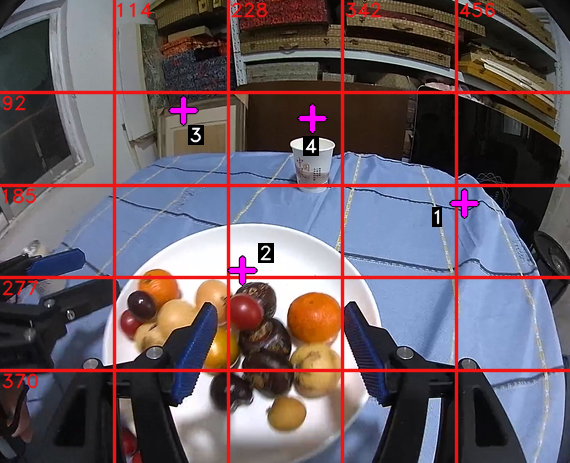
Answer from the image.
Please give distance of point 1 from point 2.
16.7 in.
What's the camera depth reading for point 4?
43.7 in.
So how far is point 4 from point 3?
31.2 in.
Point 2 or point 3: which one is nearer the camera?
Point 2.
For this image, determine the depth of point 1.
14.4 in.
